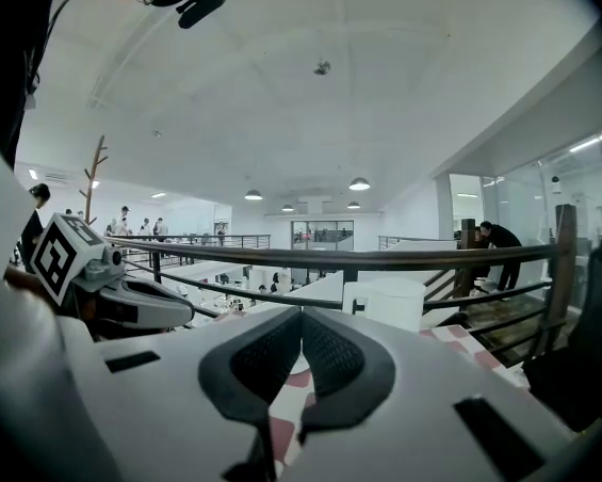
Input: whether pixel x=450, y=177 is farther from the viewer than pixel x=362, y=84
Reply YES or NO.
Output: YES
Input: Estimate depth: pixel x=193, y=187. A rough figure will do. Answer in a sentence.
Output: The range from the camera to pixel x=193, y=187 is 14 ft.
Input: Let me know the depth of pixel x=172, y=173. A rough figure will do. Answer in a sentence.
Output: Seen from the camera, pixel x=172, y=173 lies at a depth of 11 ft.
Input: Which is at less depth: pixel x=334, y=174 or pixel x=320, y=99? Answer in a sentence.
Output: Comparing pixel x=334, y=174 with pixel x=320, y=99, the nearer to the camera is pixel x=320, y=99.
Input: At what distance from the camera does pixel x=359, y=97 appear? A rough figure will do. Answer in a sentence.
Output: Looking through the camera, pixel x=359, y=97 is about 7 ft away.
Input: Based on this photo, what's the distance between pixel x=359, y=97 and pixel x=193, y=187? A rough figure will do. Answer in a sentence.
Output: A straight line from pixel x=359, y=97 to pixel x=193, y=187 would be 16 ft long.
